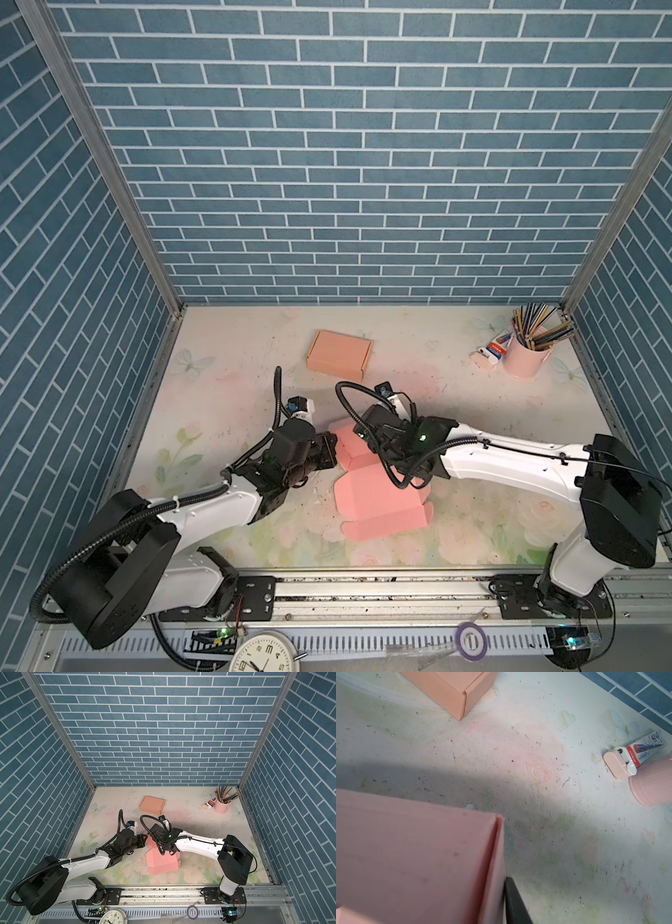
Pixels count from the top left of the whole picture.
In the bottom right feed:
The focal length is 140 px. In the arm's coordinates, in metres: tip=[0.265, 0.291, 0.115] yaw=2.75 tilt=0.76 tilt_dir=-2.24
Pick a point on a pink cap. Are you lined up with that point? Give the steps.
Pink cap: at (623, 763)
Where the gripper would land, going straight down: (472, 864)
Gap right in the image ≈ 0.305 m
Gap up in the image ≈ 0.177 m
Image right, in the arm's axes = (cos(yaw), sin(yaw)) = (cos(2.75), sin(2.75)) = (-0.924, 0.382)
Image up, in the arm's axes = (-sin(yaw), cos(yaw)) = (-0.382, -0.924)
Move = gap right · image right + gap up · image up = 0.305 · (-0.924, 0.382) + 0.177 · (-0.382, -0.924) = (-0.349, -0.047) m
Target = tip + move = (0.265, 0.291) + (-0.349, -0.047) = (-0.084, 0.244) m
Length of the move = √((-0.349)² + (-0.047)²) = 0.352 m
Lined up (within 0.02 m)? 0.352 ≥ 0.02, so no
